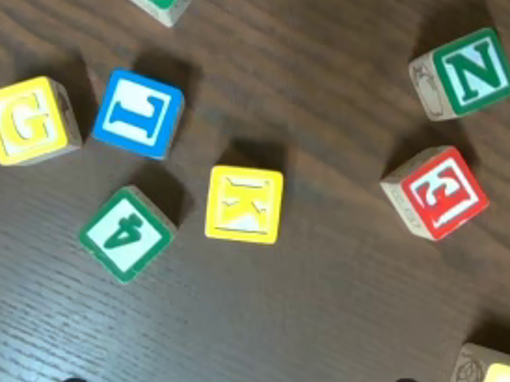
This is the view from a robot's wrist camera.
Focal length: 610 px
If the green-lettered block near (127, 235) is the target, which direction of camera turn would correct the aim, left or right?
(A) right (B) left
B
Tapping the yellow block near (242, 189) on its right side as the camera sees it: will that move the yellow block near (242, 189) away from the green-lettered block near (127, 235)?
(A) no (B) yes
A
